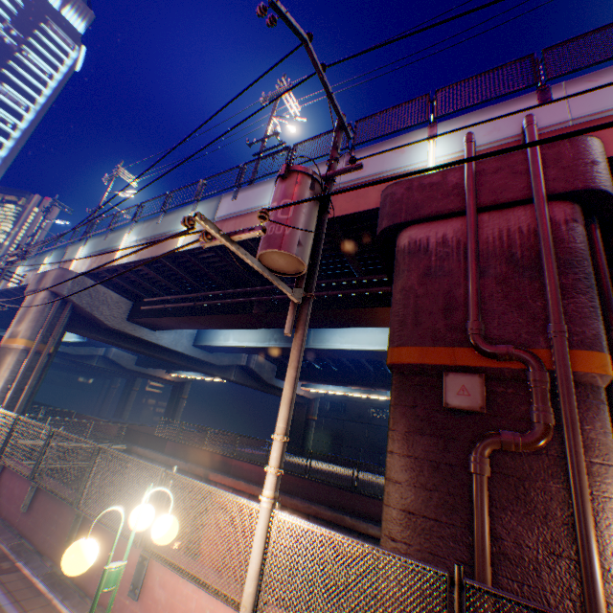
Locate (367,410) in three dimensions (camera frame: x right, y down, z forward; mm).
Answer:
(9389, 16042, 47312)

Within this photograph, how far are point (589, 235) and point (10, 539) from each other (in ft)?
43.4

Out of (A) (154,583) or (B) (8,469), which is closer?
(A) (154,583)

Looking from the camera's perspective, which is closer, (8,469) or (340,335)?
(8,469)

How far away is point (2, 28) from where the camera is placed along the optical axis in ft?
149

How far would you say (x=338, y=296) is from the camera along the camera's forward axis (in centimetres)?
1224

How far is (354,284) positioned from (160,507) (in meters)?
9.21

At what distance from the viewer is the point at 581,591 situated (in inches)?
137

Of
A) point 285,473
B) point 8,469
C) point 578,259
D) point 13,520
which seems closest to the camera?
point 578,259

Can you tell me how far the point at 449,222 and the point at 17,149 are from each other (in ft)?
214

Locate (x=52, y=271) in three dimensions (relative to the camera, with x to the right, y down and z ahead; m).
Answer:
(-14.57, -2.00, 17.56)

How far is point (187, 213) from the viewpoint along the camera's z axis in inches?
551

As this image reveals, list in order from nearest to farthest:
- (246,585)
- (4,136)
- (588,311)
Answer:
1. (246,585)
2. (588,311)
3. (4,136)

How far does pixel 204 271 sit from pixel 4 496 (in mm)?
9616

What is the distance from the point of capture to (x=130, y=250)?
15461 millimetres

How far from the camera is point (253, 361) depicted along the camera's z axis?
97.6 ft

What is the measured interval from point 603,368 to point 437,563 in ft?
12.1

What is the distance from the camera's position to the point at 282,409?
4598 millimetres

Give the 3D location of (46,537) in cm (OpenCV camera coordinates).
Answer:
(-551, 491, 650)

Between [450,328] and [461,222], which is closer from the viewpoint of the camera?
[450,328]

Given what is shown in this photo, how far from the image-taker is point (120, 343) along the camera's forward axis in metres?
20.6

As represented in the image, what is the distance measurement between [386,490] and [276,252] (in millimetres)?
4333

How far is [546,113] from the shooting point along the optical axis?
714cm
